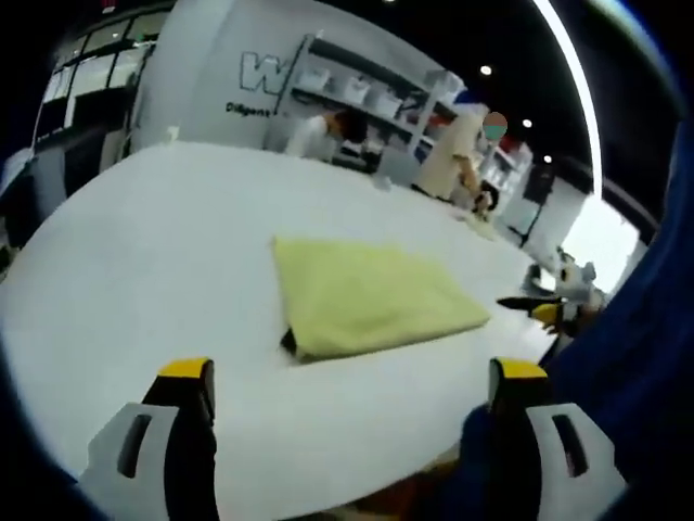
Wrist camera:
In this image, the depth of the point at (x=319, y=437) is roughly 0.144m.
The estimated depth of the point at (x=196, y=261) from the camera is 0.254m.
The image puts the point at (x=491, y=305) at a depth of 0.455m.
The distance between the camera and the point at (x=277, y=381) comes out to 0.176m.
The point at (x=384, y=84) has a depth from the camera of 2.356m.
